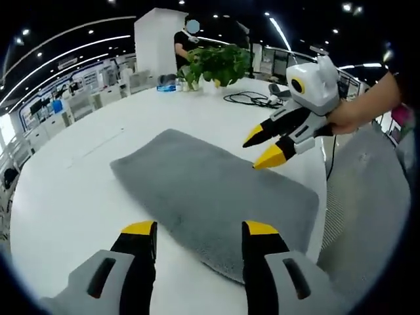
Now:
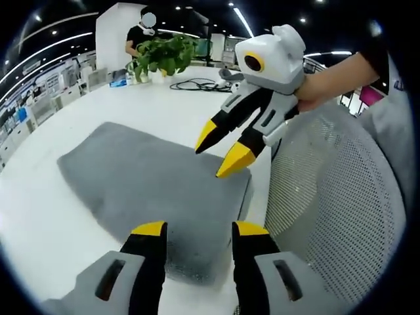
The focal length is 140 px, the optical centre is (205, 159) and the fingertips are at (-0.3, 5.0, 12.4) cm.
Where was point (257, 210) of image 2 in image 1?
[319, 226]
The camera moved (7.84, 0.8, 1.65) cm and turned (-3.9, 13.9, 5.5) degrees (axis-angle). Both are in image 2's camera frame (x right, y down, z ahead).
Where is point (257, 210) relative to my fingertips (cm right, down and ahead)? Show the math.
Same point in image 1: (319, 226)
Lens distortion: too large to triangulate
Estimated depth: about 18.0 cm
Right of the camera: about 7.4 cm
Down from the camera: about 7.3 cm
From the fingertips = (right, down, depth) - fingertips = (7.4, 7.3, 18.0) - (-0.3, 5.0, 12.4) = (7.7, 2.3, 5.6) cm
Between the fingers? no
